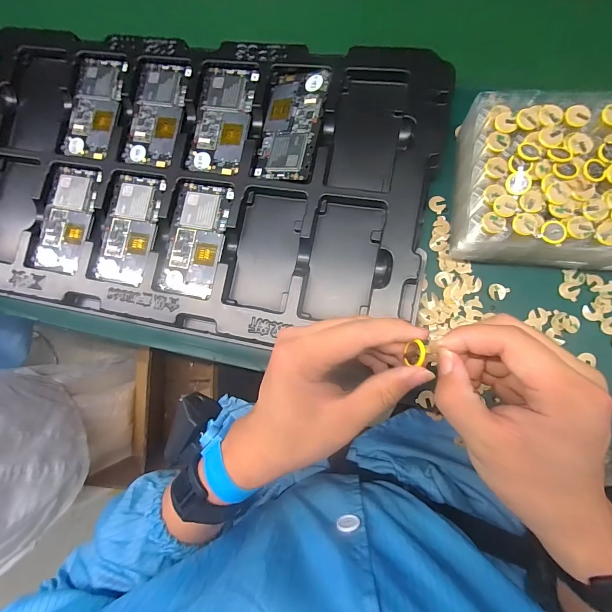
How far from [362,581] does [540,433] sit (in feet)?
0.509

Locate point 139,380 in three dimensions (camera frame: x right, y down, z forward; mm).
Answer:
(-420, 188, 850)

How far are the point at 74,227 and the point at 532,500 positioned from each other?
19.60 inches

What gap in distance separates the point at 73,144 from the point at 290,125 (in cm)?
27.0

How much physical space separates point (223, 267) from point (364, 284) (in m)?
0.152

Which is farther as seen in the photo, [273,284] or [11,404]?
[11,404]

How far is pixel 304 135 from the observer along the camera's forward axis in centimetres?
36.3

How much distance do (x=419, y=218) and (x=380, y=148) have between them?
8.7cm

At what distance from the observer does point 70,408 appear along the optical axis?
624 mm

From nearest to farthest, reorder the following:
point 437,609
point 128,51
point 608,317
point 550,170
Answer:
1. point 437,609
2. point 550,170
3. point 608,317
4. point 128,51

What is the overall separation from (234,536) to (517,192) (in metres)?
0.387

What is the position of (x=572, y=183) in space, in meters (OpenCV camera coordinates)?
(0.226, -0.104, 0.286)

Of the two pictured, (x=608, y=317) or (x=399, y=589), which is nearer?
(x=399, y=589)

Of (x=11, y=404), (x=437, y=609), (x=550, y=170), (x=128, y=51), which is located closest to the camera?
(x=437, y=609)

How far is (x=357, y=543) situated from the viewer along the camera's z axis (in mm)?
268

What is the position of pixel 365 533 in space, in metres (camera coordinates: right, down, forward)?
(0.049, 0.188, 0.279)

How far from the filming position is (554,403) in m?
0.178

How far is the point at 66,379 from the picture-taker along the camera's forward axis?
702 millimetres

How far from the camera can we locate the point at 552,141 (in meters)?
0.298

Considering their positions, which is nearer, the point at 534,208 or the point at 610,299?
the point at 534,208

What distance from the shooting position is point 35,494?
484 mm

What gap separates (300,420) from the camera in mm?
215

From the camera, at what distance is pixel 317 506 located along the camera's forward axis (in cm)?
31.6
